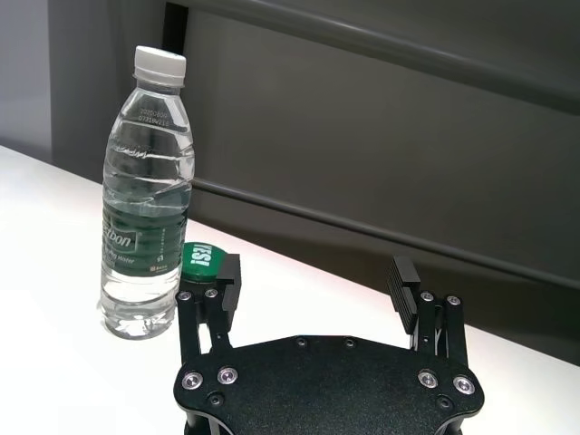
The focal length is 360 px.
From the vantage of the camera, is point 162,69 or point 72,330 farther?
point 72,330

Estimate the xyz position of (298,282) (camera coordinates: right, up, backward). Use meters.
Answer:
(0.008, -0.076, -0.448)

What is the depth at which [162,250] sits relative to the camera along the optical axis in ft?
0.88

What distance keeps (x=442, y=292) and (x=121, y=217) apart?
93.7 cm

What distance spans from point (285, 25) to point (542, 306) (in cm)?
95.8

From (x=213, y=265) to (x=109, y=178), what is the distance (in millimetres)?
152

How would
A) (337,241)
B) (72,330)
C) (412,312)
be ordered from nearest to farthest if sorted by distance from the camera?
(412,312), (72,330), (337,241)

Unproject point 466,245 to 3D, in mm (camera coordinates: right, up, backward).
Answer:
(452, -61, -924)

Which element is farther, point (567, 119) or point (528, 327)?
point (528, 327)

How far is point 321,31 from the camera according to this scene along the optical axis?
604 millimetres

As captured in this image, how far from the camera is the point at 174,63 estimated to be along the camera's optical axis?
0.739ft

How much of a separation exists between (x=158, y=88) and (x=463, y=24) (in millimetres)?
754

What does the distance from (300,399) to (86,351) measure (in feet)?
0.83

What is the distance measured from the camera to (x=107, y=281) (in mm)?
277

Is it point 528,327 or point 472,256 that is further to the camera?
point 528,327

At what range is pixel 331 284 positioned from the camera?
46.3cm

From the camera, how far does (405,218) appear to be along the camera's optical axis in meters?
0.92

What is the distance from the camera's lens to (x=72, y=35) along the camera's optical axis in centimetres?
56.3

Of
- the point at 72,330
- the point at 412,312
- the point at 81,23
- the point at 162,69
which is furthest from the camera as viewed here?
the point at 81,23

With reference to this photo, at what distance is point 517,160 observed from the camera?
825 millimetres

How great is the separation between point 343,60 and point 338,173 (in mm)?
263

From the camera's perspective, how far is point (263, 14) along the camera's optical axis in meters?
0.60

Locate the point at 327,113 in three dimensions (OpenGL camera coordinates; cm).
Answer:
(8.5, 25.7, -85.1)
